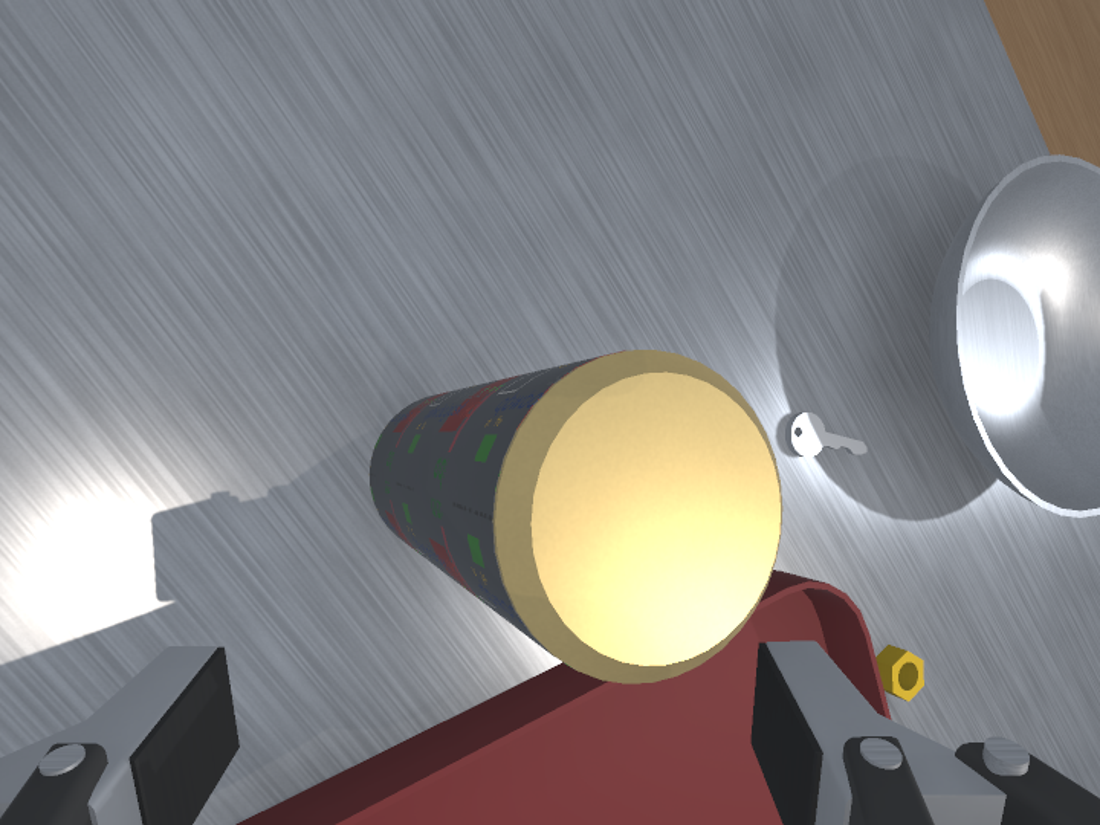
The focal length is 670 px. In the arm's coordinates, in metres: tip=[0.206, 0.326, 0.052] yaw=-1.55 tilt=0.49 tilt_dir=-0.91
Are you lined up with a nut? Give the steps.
Nut: pixel (900, 672)
Spot straight below the gripper: (380, 567)
Offset right in the image: about 0.231 m
Offset up in the image: about -0.068 m
Image right, in the arm's axes = (cos(yaw), sin(yaw)) = (cos(-1.55), sin(-1.55)) = (0.021, -1.000)
Image up, in the arm's axes = (-sin(yaw), cos(yaw)) = (1.000, 0.021)
Move = offset right * image right + offset up * image up = 0.231 * (0.021, -1.000) + (-0.068) * (1.000, 0.021) = (-0.063, -0.232) m
Goal = tip + move = (0.206, 0.326) + (-0.063, -0.232) = (0.143, 0.094) m
Distance to move = sqrt((-0.063)^2 + (-0.232)^2) = 0.240 m
Lined up (within 0.02 m)? 0.240 >= 0.02, so no
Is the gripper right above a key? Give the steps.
Key: pixel (816, 437)
Spot straight below the gripper: (380, 567)
Offset right in the image: about 0.183 m
Offset up in the image: about 0.039 m
Image right, in the arm's axes = (cos(yaw), sin(yaw)) = (cos(-1.55), sin(-1.55)) = (0.021, -1.000)
Image up, in the arm's axes = (-sin(yaw), cos(yaw)) = (1.000, 0.021)
Move = offset right * image right + offset up * image up = 0.183 * (0.021, -1.000) + 0.039 * (1.000, 0.021) = (0.043, -0.182) m
Goal = tip + move = (0.206, 0.326) + (0.043, -0.182) = (0.249, 0.144) m
Distance to move = sqrt(0.043^2 + (-0.182)^2) = 0.187 m
Lined up (within 0.02 m)? 0.187 >= 0.02, so no
